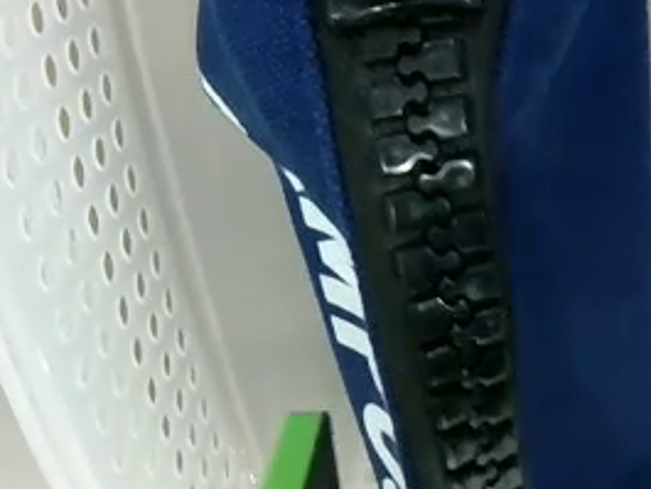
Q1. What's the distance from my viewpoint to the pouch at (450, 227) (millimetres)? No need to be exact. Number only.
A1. 130

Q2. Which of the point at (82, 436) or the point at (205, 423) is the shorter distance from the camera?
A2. point at (82, 436)

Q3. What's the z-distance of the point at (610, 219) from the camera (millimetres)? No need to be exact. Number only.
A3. 148

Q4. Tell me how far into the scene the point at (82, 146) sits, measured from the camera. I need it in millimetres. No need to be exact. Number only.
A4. 200

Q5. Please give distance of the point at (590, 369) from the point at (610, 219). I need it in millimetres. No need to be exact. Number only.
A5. 29

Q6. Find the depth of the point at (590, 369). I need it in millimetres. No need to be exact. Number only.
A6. 157

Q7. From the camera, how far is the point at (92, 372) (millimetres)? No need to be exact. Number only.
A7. 200

